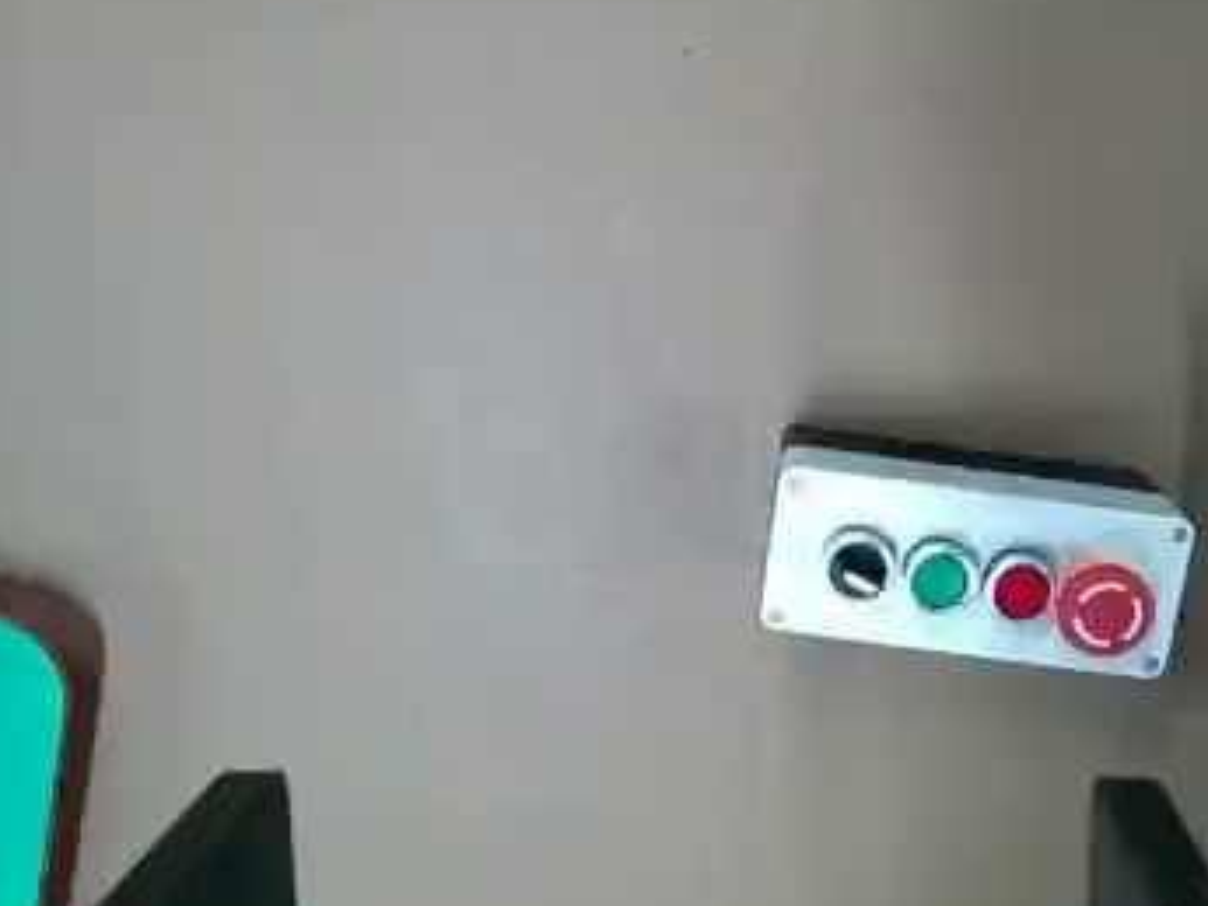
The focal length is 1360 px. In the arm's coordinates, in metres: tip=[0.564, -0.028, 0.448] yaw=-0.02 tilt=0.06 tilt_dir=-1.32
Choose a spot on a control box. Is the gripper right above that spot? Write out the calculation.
Control box: pixel (971, 554)
Where the gripper would land: (755, 288)
Error right in the picture ~ 0.088 m
Error up in the picture ~ -0.100 m
Picture right, in the arm's axes = (cos(yaw), sin(yaw)) = (cos(-0.02), sin(-0.02)) = (1.000, -0.020)
Picture up, in the arm's axes = (-sin(yaw), cos(yaw)) = (0.020, 1.000)
Move = error right * picture right + error up * picture up = 0.088 * (1.000, -0.020) + (-0.100) * (0.020, 1.000) = (0.086, -0.102) m
New position = tip + move = (0.564, -0.028) + (0.086, -0.102) = (0.650, -0.130) m
Length of the move = sqrt(0.086**2 + (-0.102)**2) = 0.133 m
Lined up (within 0.02 m)? 0.133 >= 0.02, so no
